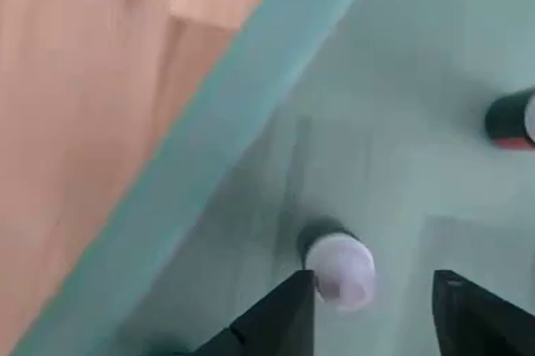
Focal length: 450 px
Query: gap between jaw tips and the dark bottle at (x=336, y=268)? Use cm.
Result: The dark bottle at (x=336, y=268) sits 1.6 cm from the gripper's fingertips.
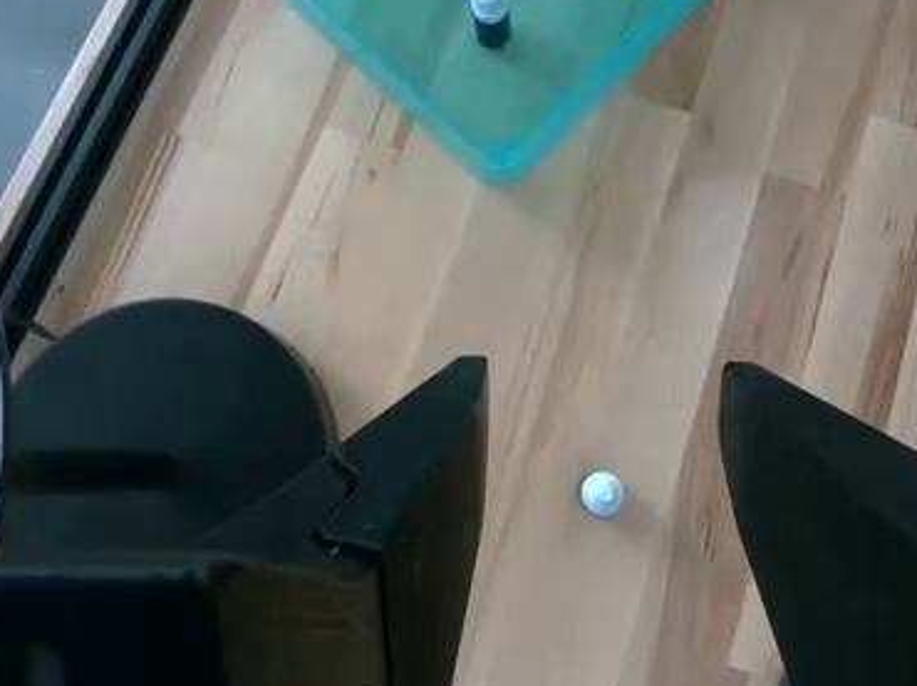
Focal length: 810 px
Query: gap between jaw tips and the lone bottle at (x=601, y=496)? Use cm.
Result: The lone bottle at (x=601, y=496) sits 24.7 cm from the gripper's fingertips.
